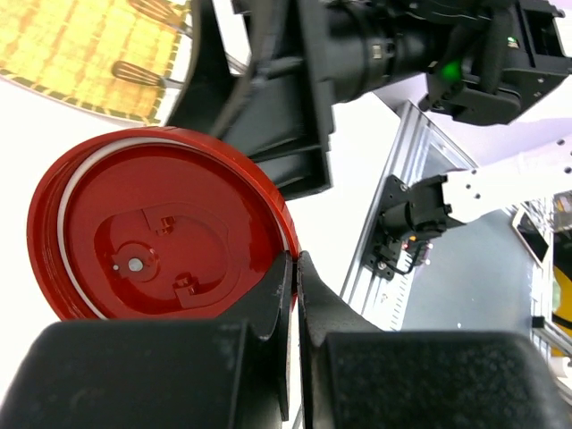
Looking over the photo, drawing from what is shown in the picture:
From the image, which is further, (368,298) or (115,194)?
(368,298)

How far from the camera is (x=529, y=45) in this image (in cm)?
21.9

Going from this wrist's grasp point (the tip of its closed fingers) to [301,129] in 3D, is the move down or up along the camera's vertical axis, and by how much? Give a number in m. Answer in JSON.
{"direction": "up", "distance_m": 0.062}

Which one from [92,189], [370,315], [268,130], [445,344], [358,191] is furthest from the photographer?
[358,191]

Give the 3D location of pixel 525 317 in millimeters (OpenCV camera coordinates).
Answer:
(543, 238, 799)

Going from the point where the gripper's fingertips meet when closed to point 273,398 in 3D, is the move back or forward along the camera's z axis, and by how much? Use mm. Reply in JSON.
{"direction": "back", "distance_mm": 83}

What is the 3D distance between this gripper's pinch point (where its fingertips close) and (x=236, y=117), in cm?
6.8

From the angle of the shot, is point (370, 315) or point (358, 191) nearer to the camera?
point (370, 315)

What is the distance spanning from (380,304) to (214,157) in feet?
1.677

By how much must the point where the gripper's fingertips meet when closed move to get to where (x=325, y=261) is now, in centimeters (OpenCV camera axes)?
(5.4, 5.4, 40.0)

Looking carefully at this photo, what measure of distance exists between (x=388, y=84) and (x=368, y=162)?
44.0cm

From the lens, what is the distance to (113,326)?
34mm

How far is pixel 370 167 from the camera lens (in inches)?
25.85

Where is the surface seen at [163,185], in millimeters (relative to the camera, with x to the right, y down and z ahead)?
(-52, -12, 143)

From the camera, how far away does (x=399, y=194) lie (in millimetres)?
665

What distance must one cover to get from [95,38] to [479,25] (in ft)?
1.480

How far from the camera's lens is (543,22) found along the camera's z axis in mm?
232

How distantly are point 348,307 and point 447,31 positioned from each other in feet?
0.689

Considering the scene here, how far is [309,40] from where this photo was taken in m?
0.146

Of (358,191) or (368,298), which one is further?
(358,191)

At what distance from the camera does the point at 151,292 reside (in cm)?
16.8

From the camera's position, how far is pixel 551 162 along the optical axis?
406 mm

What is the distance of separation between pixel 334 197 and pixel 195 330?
567mm

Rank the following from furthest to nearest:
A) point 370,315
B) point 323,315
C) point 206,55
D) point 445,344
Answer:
point 370,315, point 206,55, point 323,315, point 445,344

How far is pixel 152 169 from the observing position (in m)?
0.140

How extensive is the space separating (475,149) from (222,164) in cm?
83.7

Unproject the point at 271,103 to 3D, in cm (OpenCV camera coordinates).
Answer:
(-0.9, -5.2, 16.2)
